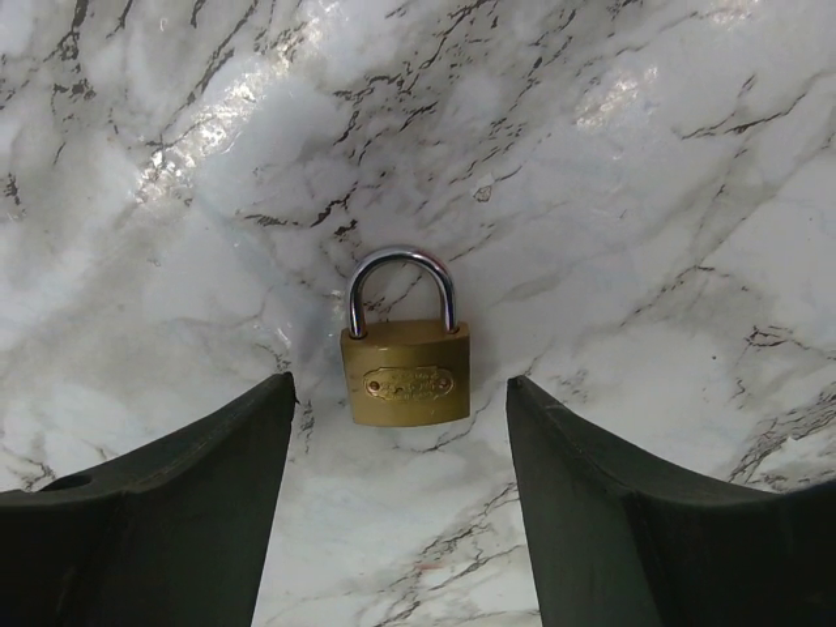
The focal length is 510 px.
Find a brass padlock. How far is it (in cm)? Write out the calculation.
Location: (408, 366)
Endpoints: (341, 336), (468, 336)
Size in pixels = 468 - 341 = 127 px
Physical size: about 3.7 cm
Depth = focal length * physical size / size in pixels = 510 * 3.7 / 127 = 14.9 cm
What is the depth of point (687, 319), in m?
0.154
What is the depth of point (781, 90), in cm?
12.0
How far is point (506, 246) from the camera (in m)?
0.140
